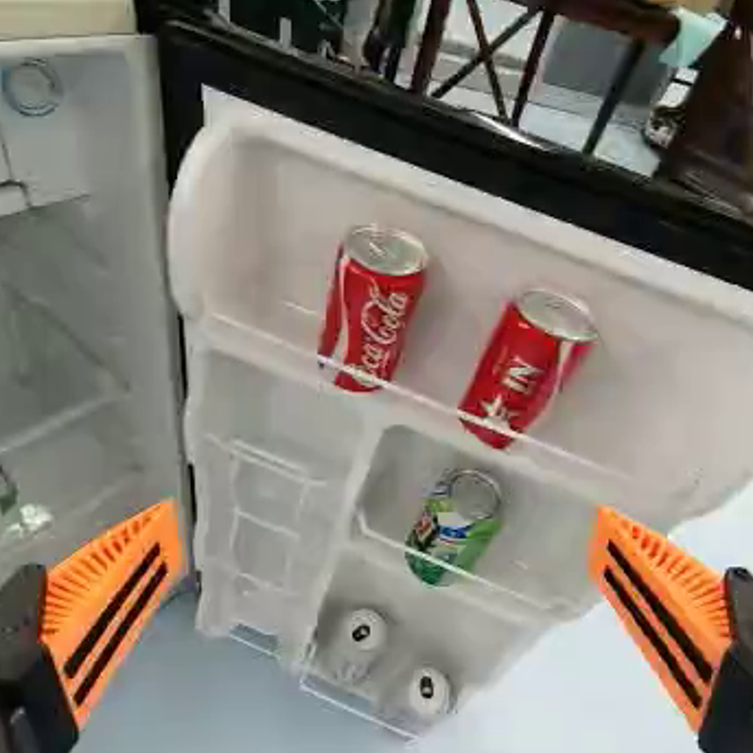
Q1. Is the width of the red can at (x=541, y=338) small enough for fingers that open to 3 cm?
1: Yes 2: No
A1. 2

Q2. Should the green can at (x=460, y=517) go down or up in the frame in order to reach the red can at (x=541, y=338)?
1: up 2: down
A2. 1

